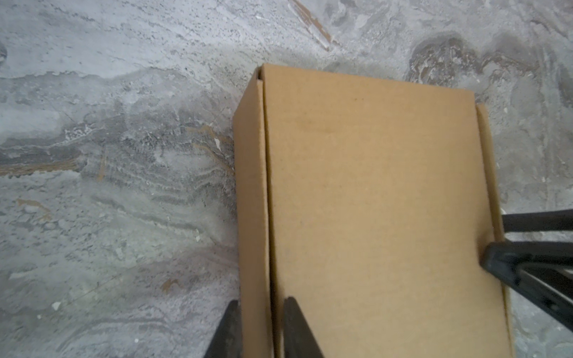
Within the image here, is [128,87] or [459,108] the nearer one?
[128,87]

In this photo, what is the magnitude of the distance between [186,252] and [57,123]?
0.302 feet

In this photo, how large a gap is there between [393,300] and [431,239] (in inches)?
1.52

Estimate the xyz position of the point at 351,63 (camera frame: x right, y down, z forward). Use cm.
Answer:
(4.9, -8.4, 19.2)

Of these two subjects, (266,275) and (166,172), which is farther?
(166,172)

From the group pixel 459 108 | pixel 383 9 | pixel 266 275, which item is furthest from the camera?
pixel 383 9

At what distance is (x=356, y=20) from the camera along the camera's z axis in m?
0.198

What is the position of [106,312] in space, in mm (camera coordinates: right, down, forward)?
(-92, 64, 113)

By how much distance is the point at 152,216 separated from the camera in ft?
0.411

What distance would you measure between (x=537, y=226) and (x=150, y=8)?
26.4 cm

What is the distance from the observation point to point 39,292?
0.336 ft

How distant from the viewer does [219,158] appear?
0.143 m

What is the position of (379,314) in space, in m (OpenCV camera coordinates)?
(0.043, 0.060, 0.119)

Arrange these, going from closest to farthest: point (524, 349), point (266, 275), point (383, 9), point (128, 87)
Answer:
point (266, 275), point (128, 87), point (383, 9), point (524, 349)

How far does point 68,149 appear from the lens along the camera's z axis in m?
0.111

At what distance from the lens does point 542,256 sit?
13.3 cm

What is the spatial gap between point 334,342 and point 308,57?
165mm

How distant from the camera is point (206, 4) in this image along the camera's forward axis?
0.147 meters

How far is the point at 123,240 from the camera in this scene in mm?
119

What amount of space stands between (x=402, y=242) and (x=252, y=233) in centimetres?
7.7

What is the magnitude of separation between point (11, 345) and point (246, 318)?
109 mm

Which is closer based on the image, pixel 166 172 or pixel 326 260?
pixel 326 260

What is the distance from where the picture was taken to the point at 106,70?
12.1 centimetres
